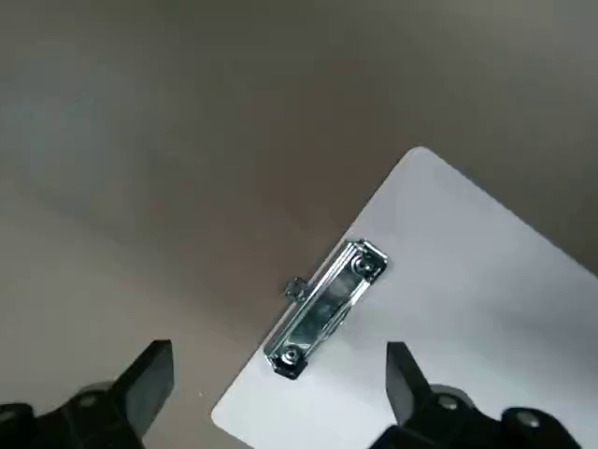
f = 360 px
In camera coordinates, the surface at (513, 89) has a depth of 20.0 cm.
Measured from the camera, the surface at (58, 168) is 21.1 cm away.
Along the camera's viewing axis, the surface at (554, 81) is 19.9 cm out.
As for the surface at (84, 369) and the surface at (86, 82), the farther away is the surface at (84, 369).
